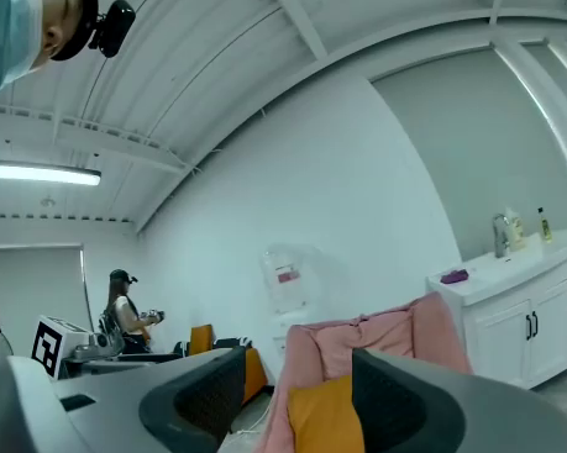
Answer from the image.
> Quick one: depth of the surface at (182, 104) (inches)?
64.1 in.
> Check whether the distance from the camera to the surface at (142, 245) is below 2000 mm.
Nope.
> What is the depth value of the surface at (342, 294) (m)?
1.247 m.
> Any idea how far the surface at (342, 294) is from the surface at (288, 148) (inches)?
52.0 in.
